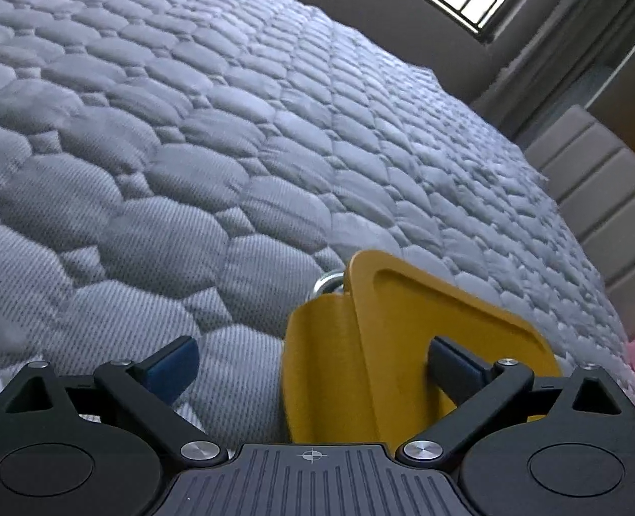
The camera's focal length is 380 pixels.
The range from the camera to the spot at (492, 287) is thirty-eight centimetres.
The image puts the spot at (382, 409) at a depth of eleven centimetres.
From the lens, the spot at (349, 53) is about seventy-two centimetres away.
